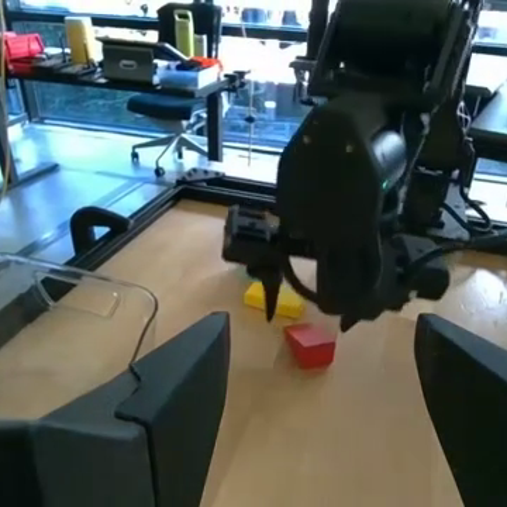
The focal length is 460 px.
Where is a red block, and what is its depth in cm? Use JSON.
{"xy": [310, 345], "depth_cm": 41.6}
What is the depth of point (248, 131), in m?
3.038
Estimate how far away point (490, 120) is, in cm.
101.5
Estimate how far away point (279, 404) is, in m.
0.385
